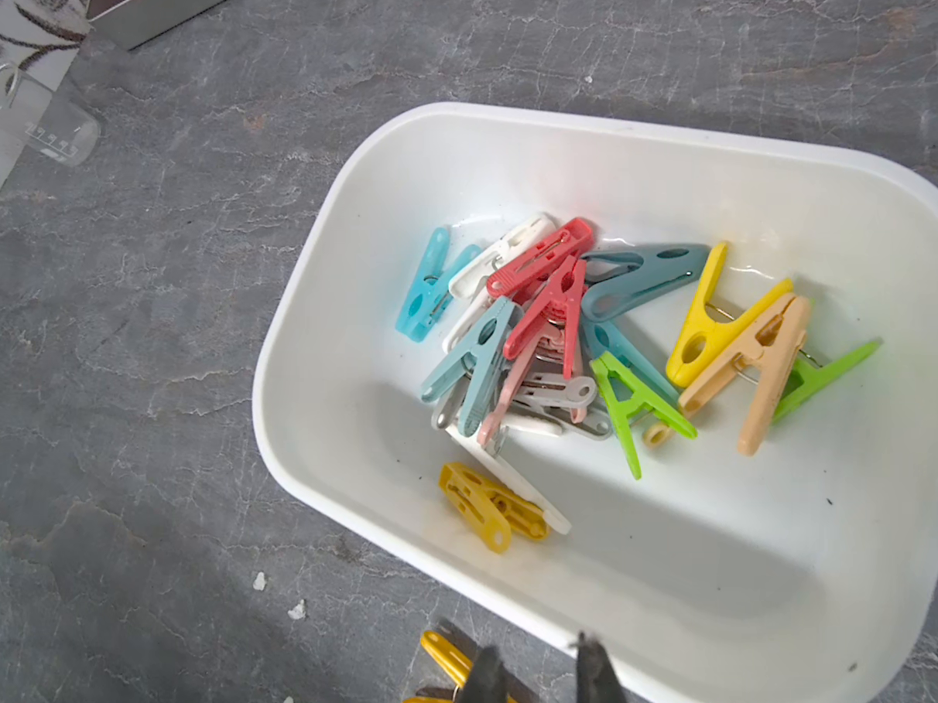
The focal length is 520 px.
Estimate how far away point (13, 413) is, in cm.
39.5
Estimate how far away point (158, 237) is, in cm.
38.5
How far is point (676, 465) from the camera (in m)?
0.22
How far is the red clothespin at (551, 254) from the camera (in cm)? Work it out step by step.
Physical size ≈ 5.8 cm
Edge pixels: (494, 297), (589, 226)
Size in pixels = √((589 − 494)² + (297 − 226)²) = 119 px
Distance from the camera = focal length × physical size ÷ size in pixels = 520 × 5.8 ÷ 119 = 25.3 cm
